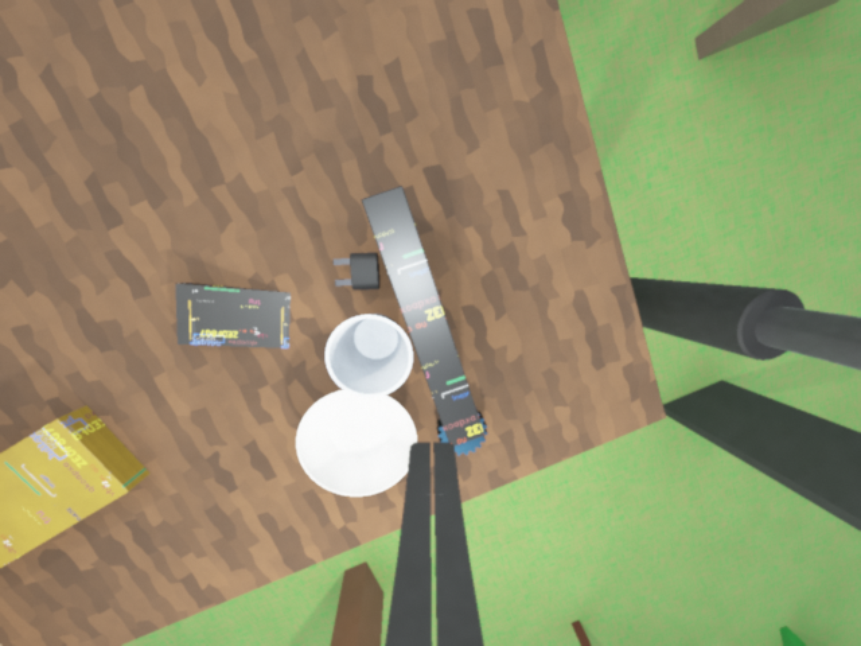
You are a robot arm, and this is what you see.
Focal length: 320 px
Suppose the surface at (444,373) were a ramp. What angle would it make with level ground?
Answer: 0°.
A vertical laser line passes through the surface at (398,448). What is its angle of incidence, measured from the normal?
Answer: 38°.
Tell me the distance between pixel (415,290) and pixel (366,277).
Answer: 4 inches.
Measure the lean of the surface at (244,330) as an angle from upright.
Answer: 80°.
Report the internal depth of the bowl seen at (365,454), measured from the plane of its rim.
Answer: 1 inch.
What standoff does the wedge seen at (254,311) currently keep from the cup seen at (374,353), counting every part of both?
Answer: 3 inches.
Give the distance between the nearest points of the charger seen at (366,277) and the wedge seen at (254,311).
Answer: 2 inches.
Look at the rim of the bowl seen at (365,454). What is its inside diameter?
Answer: 5 inches.
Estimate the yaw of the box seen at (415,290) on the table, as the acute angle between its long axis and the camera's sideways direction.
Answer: 71°.
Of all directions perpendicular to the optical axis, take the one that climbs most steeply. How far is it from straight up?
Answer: 78°.
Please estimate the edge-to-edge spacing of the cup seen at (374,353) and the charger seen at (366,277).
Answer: 1 inch.
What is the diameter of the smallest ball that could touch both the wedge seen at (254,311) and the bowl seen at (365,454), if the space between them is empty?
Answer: 3 inches.
